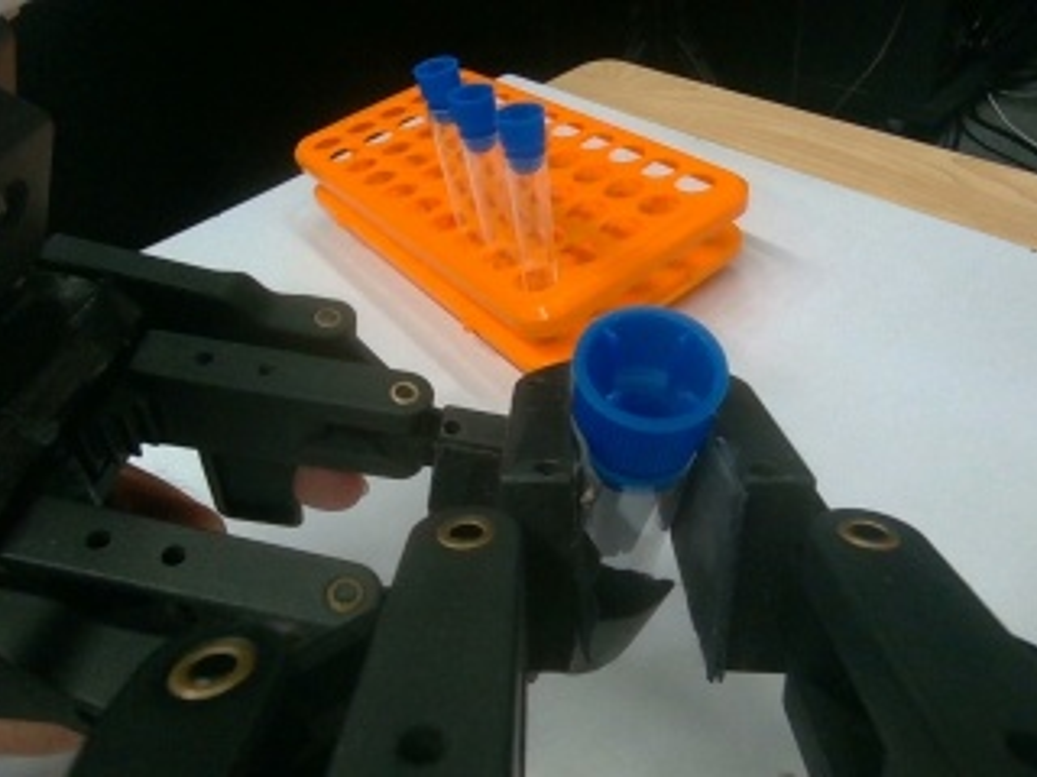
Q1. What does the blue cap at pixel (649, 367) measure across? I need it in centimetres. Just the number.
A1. 1.7

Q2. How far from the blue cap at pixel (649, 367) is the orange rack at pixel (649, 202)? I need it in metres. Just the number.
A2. 0.235

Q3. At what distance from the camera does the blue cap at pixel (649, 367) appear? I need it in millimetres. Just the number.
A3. 88

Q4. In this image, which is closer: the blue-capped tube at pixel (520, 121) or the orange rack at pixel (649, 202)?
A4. blue-capped tube

